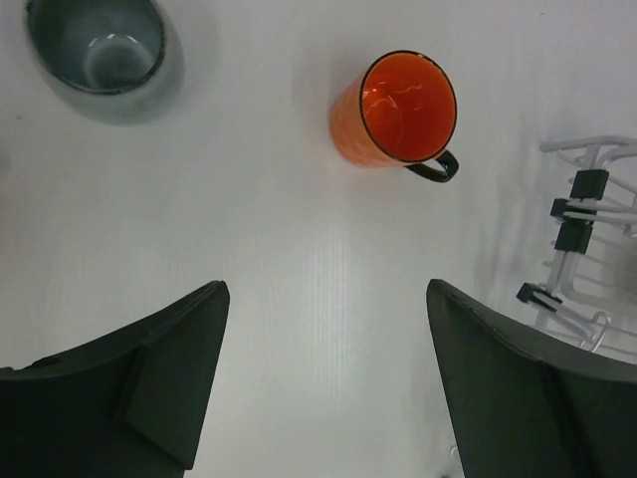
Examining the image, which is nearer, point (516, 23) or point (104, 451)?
point (104, 451)

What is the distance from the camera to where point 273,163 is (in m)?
0.36

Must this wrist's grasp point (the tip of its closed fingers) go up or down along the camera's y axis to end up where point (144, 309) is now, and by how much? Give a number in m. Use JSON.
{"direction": "down", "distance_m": 0.042}

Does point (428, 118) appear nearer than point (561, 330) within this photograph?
Yes

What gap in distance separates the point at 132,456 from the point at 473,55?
46.4 centimetres

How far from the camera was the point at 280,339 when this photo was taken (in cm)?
37.8

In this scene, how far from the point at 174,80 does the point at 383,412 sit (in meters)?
0.39

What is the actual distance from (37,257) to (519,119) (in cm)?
49.8

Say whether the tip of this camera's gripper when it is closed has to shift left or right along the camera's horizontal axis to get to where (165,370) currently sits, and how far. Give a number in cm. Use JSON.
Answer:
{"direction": "left", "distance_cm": 3.9}

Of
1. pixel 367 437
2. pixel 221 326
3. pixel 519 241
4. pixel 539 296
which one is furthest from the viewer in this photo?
pixel 519 241

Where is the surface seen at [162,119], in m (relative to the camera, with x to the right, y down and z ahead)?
(-0.137, -0.103, 0.329)

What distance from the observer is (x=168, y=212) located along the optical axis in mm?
337

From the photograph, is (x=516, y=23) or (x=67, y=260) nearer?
(x=67, y=260)

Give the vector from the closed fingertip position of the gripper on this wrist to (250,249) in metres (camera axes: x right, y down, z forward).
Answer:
(-0.069, -0.010, 0.212)

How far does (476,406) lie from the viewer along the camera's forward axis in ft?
0.33

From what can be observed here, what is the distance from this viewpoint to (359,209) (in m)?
0.39

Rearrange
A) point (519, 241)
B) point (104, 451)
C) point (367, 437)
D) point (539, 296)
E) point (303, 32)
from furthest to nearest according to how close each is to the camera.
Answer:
1. point (519, 241)
2. point (367, 437)
3. point (539, 296)
4. point (303, 32)
5. point (104, 451)

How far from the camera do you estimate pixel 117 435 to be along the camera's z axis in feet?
0.24

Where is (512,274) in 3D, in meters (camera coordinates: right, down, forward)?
(0.224, 0.041, 0.459)

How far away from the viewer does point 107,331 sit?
33.0cm

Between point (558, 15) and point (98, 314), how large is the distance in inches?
22.85

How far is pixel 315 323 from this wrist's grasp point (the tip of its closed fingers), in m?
0.25

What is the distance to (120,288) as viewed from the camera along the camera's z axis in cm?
33.1

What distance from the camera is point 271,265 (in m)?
0.37

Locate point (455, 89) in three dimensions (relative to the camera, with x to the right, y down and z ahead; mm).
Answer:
(141, -161, 414)

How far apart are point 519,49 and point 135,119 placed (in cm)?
41.1

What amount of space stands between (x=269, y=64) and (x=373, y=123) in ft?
0.37
